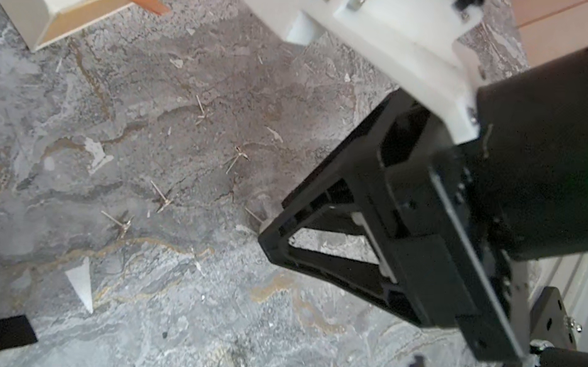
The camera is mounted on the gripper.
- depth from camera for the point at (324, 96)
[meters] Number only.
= 0.267
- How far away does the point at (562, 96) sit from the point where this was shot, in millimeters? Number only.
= 129
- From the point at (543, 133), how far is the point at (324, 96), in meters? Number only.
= 0.152
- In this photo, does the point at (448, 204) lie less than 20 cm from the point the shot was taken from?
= yes
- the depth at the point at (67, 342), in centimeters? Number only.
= 15.4
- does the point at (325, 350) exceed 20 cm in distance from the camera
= yes
